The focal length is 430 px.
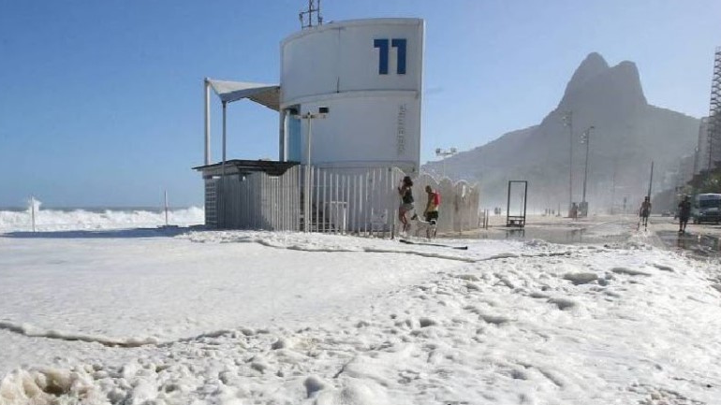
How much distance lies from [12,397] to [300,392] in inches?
69.0

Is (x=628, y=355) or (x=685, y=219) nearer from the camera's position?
(x=628, y=355)

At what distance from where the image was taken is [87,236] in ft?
43.1

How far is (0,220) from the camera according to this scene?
2979 cm

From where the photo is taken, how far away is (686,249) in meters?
12.8

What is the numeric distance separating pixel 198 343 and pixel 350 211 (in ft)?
35.0

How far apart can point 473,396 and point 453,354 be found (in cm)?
72

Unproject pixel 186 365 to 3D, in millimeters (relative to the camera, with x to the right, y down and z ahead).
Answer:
(-1264, 1184, 3071)

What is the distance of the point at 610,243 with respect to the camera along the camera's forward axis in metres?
12.7

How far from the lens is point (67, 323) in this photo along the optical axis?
152 inches

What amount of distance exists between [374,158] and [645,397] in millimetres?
15298

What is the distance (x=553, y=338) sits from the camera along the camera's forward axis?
147 inches

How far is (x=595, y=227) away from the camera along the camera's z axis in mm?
24229

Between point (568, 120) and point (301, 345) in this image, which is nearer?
point (301, 345)

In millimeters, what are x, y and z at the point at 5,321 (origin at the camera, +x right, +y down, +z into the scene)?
(-3239, 1082, 3800)

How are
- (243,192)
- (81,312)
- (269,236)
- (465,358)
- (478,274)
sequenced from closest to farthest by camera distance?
1. (465,358)
2. (81,312)
3. (478,274)
4. (269,236)
5. (243,192)

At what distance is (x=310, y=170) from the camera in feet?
43.8

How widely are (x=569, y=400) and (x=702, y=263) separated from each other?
9.40 m

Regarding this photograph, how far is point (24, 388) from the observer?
2.65m

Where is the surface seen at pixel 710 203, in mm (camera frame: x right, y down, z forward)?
(28084, 76, 35553)

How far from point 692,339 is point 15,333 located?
5911mm

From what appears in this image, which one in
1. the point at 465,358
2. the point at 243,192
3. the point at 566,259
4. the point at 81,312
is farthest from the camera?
the point at 243,192

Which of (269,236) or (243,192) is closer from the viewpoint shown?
(269,236)
